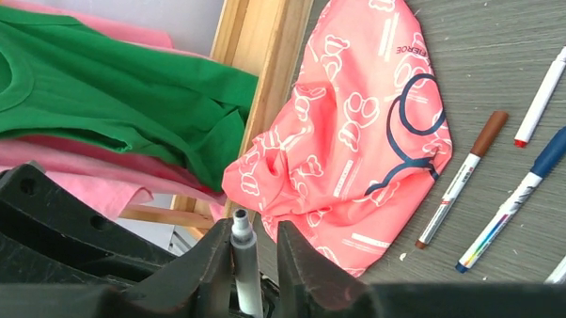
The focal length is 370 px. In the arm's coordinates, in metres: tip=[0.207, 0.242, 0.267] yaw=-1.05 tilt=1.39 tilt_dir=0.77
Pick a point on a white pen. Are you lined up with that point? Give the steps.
White pen: pixel (533, 107)
Where the gripper would land, going straight down: (520, 278)
Offset right in the image ≈ 0.046 m
Offset up in the image ≈ 0.128 m
Image right, in the arm's axes = (cos(yaw), sin(yaw)) = (cos(-1.05), sin(-1.05)) = (0.498, -0.867)
Image up, in the arm's axes = (-sin(yaw), cos(yaw)) = (0.867, 0.498)
Move = offset right × image right + offset up × image up = 0.046 × (0.498, -0.867) + 0.128 × (0.867, 0.498) = (0.134, 0.024) m
Target = tip + move = (0.207, 0.242) + (0.134, 0.024) = (0.341, 0.266) m
Distance to move = √(0.134² + 0.024²) = 0.136 m
Lined up (within 0.02 m)? 0.136 ≥ 0.02, so no
